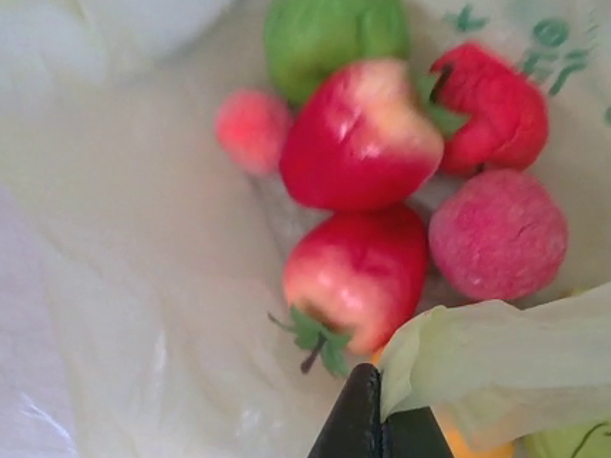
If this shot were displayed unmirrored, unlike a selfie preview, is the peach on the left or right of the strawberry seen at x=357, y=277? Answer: Right.
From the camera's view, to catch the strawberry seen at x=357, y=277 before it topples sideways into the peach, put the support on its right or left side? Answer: Right.
